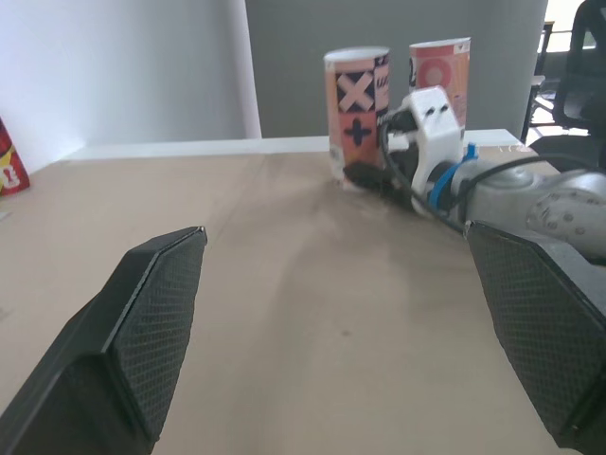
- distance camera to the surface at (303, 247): 34cm
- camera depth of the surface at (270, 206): 42cm
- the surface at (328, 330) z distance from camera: 25cm
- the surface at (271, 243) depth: 35cm
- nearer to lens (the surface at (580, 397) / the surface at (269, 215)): the surface at (580, 397)
